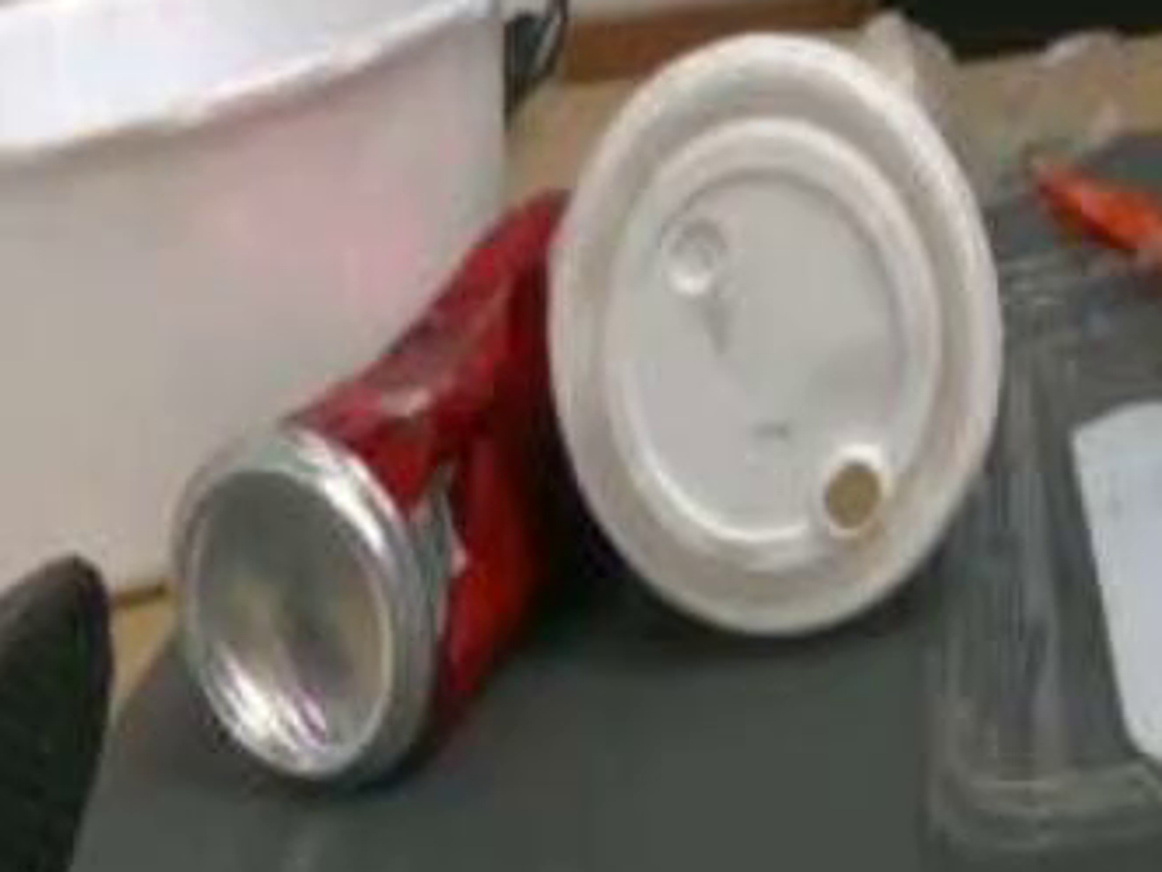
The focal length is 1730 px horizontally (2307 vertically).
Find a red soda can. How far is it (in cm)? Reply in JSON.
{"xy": [376, 541], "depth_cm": 31.2}
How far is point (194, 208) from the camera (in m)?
0.382
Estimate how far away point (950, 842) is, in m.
0.284
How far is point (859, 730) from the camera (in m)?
0.322
